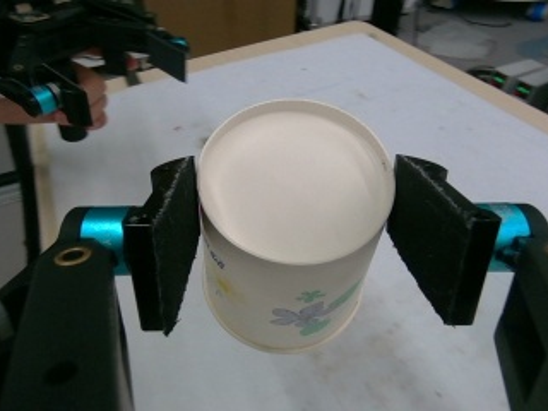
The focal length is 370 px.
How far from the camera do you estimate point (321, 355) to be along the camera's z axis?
0.249 meters

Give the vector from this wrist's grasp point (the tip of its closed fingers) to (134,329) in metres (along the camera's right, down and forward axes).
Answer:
(-0.106, 0.082, 0.149)

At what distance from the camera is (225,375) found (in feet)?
0.787

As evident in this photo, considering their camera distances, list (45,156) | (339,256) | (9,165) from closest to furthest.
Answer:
(339,256) < (45,156) < (9,165)

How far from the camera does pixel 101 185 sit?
0.370 m

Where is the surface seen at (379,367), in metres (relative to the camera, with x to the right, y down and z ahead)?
(0.068, 0.105, 0.243)

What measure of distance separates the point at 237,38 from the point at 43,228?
176.6 centimetres

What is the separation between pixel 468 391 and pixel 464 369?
1.4cm

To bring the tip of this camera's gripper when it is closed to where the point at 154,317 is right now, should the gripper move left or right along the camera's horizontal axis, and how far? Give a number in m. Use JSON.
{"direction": "left", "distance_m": 0.032}

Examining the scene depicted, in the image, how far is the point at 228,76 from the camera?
0.526 meters

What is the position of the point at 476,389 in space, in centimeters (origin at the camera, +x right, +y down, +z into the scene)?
(12.6, 11.5, 23.3)

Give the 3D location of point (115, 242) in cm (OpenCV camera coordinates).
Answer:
(-3.2, 0.7, 7.5)

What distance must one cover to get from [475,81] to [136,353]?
557mm

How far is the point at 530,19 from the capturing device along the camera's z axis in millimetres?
2454

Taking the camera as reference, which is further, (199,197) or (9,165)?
(9,165)

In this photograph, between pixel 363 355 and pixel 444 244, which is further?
pixel 363 355

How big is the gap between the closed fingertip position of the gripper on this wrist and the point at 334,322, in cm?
3.7

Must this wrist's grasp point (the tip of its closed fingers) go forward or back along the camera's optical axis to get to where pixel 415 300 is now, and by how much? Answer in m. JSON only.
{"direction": "forward", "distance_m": 0.164}

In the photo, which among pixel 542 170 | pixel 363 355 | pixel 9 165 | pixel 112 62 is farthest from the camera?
pixel 9 165

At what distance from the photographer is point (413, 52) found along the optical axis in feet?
2.020

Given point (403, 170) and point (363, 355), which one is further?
point (363, 355)

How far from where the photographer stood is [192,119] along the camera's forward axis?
45.1cm

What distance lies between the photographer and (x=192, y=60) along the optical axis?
23.37 inches

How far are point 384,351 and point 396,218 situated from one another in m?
0.177

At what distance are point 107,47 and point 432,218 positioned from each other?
271 mm

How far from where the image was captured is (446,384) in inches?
9.27

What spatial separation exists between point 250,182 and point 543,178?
0.380 metres
